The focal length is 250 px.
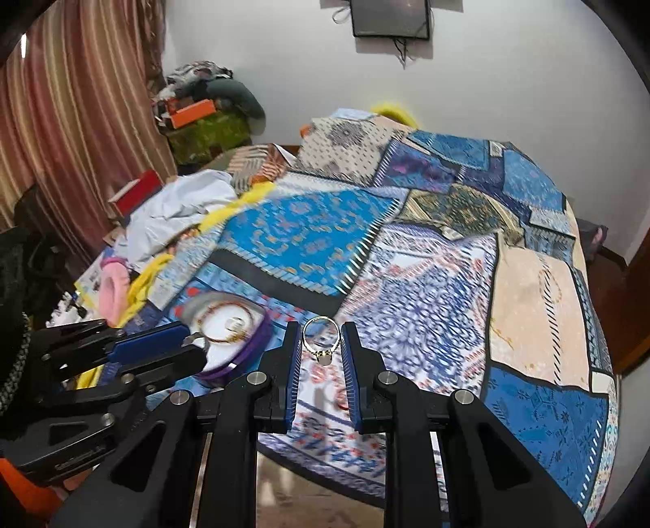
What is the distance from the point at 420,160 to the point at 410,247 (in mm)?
394

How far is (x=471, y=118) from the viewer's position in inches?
39.15

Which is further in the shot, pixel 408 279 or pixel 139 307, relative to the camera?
pixel 139 307

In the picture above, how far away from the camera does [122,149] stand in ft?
3.962

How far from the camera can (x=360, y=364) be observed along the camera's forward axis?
8.7 centimetres

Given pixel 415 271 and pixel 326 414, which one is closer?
pixel 326 414

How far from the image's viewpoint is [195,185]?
86.8cm

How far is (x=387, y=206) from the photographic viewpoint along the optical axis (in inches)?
16.85

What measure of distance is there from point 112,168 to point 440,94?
2.098 meters

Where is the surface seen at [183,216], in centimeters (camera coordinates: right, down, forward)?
(-42.9, -16.8, 71.1)

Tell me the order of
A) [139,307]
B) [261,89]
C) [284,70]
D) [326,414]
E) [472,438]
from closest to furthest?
[472,438] → [326,414] → [139,307] → [284,70] → [261,89]

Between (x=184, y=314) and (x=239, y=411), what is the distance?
22.3 centimetres

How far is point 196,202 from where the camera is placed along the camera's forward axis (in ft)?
2.472

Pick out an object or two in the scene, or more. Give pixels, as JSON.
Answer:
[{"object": "stone", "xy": [324, 359]}]

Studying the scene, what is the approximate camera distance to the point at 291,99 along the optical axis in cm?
136.5

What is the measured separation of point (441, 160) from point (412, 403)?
2.262 ft

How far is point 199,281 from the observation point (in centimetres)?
31.2

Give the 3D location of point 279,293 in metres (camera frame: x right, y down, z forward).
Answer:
(-0.046, 0.029, 0.301)
